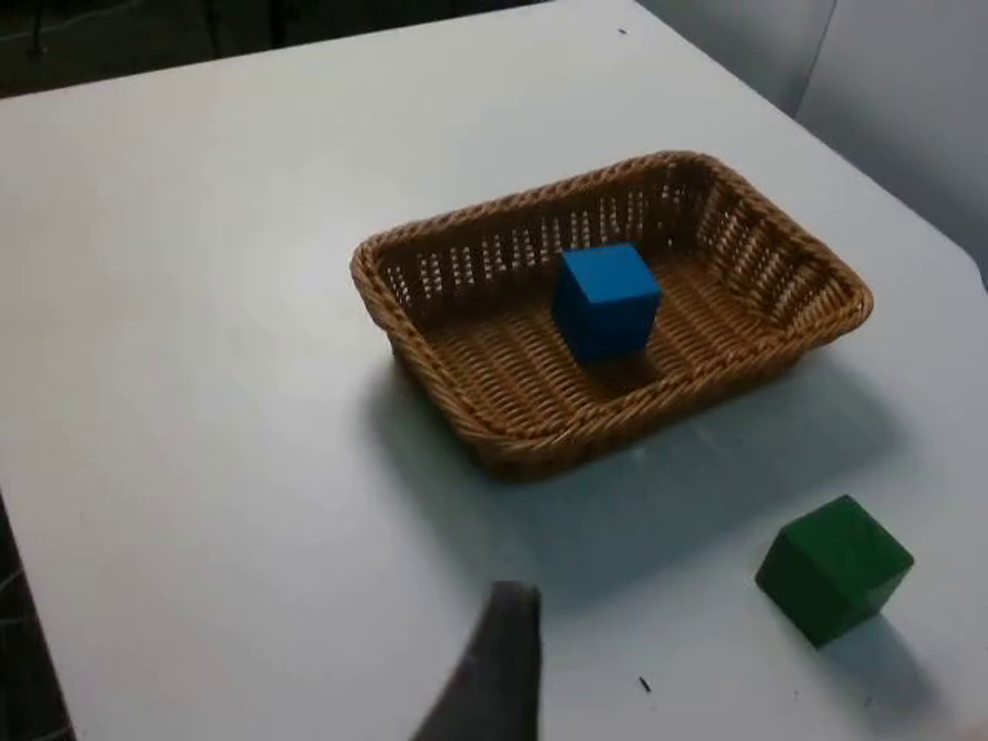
Not the length, the width: how wide is the green cube? Use a full sentence. Answer: The width across the green cube works out to 6.8 cm.
How far is the green cube seen at x=834, y=567 away from the basket seen at x=463, y=408? Use a full sentence. Answer: The distance separating the green cube and the basket is roughly 20.2 cm.
